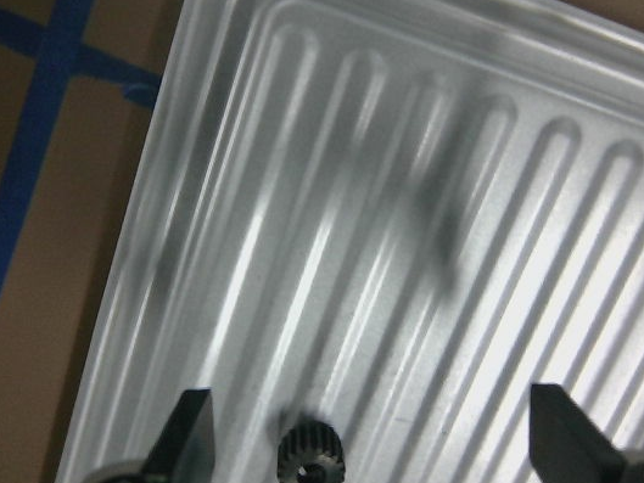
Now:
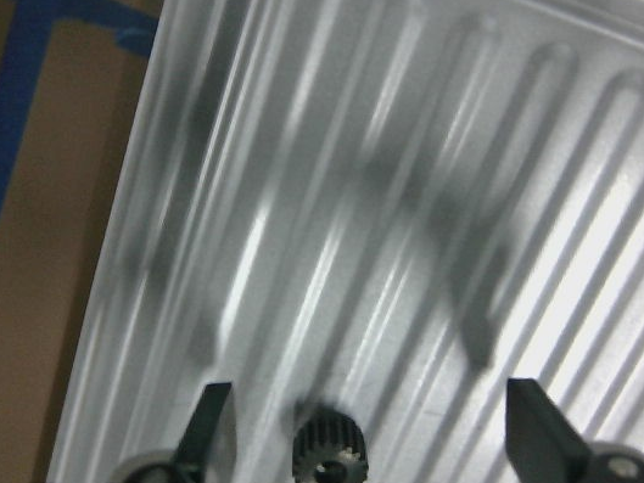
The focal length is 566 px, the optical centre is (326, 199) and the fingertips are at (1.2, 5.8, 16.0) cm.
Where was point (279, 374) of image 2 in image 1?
[265, 386]
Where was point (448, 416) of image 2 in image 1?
[417, 423]
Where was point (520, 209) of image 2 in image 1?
[474, 235]
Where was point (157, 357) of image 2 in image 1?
[157, 365]
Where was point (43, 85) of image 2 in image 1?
[59, 131]
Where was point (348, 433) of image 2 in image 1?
[327, 438]
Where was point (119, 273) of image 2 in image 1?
[130, 271]
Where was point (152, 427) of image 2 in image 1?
[150, 436]
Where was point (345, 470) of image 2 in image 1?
[324, 472]
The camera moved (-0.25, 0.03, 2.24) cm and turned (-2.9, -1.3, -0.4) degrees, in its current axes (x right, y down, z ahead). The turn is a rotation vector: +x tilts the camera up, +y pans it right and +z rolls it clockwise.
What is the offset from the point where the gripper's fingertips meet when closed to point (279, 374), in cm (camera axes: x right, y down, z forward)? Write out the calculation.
In image 1: (265, 386)
Lens distortion: small
With the camera's turn undone = (265, 386) rotated by (2.9, 1.3, 0.4) degrees = (278, 354)
Shift in y = 354 - 374 = -20 px
Pixels from centre = 354 - 199 = 155 px
Depth = (focal length × move down - pixels from centre × move ahead) / shift = (566 × 0.03 - 155 × 2.24) / (-20) = (16.98 - 347.2) / (-20) = -330.22 / (-20) = 16.5 cm
Right of the camera = (x - centre x) × depth / focal length = (279 - 326) × 16.5 / 566 = -1.4 cm
Down from the camera = (y - centre y) × depth / focal length = (374 - 199) × 16.5 / 566 = 5.1 cm
Offset = (right, down, depth) - fingertips = (-1.4, 5.1, 16.5) - (1.2, 5.8, 16.0) = (-2.6, -0.7, 0.5) cm
Between the fingers? maybe
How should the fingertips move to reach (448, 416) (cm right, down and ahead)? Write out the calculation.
In image 1: (417, 423)
Lens distortion: small
With the camera's turn undone = (417, 423) rotated by (2.9, 1.3, 0.4) degrees = (427, 392)
Shift in y = 392 - 416 = -24 px
Pixels from centre = 392 - 199 = 193 px
Depth = (focal length × move down - pixels from centre × move ahead) / shift = (566 × 0.03 - 193 × 2.24) / (-24) = (16.98 - 432.32) / (-24) = -415.34 / (-24) = 17.3 cm
Right of the camera = (x - centre x) × depth / focal length = (448 - 326) × 17.3 / 566 = 3.7 cm
Down from the camera = (y - centre y) × depth / focal length = (416 - 199) × 17.3 / 566 = 6.6 cm
Offset = (right, down, depth) - fingertips = (3.7, 6.6, 17.3) - (1.2, 5.8, 16.0) = (2.5, 0.8, 1.3) cm
Between the fingers? maybe
